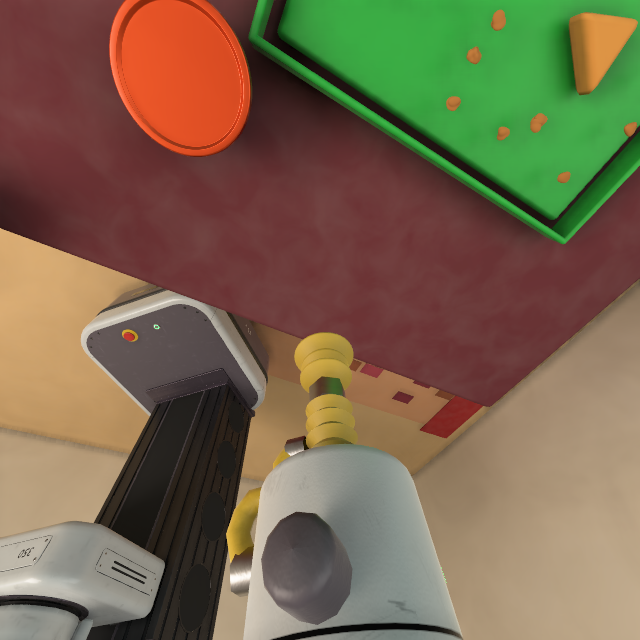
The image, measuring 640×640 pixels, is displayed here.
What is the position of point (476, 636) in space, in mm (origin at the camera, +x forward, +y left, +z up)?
(1306, -697, -1410)

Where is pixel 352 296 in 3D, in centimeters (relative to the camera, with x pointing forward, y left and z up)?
(37.6, -4.2, 3.0)

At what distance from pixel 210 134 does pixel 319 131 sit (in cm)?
10.5

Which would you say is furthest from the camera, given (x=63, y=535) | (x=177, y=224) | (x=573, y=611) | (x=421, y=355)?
(x=573, y=611)

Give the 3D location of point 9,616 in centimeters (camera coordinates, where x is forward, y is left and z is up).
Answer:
(44.6, 47.2, -45.1)

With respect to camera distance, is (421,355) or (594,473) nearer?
(421,355)

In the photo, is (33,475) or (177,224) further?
(33,475)

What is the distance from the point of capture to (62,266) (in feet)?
3.505

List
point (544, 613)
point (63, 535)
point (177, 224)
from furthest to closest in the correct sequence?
1. point (544, 613)
2. point (63, 535)
3. point (177, 224)

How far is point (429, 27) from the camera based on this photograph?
232 mm

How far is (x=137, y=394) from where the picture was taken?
109.3cm

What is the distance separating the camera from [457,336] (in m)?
0.421

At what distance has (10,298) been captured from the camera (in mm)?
1126

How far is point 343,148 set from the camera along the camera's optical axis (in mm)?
286

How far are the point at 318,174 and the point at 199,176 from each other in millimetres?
119

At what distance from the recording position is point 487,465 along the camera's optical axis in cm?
153.8

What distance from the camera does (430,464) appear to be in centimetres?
187.5

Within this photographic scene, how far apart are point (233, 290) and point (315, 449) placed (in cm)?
32.1

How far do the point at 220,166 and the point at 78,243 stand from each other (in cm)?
18.3

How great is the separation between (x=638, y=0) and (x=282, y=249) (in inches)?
13.96

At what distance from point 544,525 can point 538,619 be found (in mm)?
328

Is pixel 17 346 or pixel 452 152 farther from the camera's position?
pixel 17 346

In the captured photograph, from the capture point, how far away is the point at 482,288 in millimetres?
380
